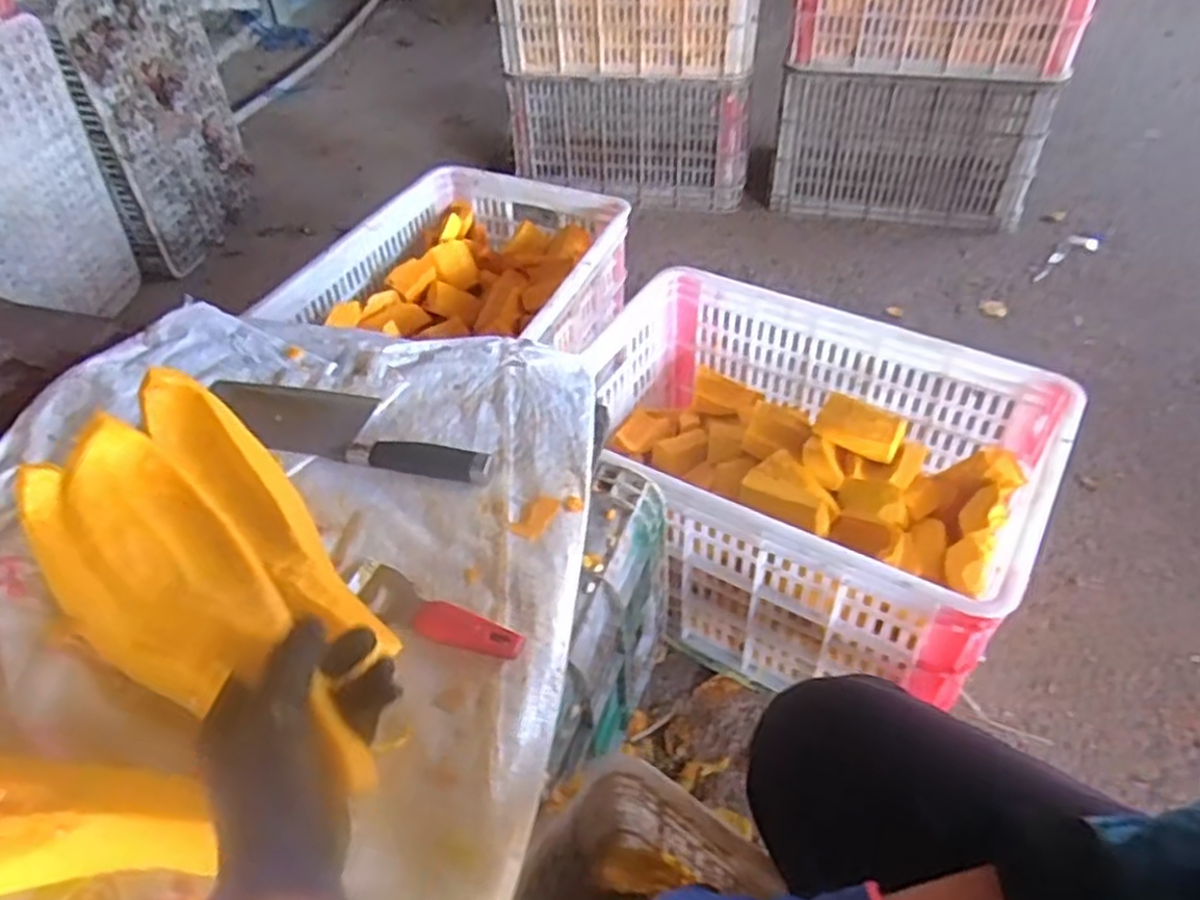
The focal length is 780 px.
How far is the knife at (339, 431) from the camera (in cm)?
73.9
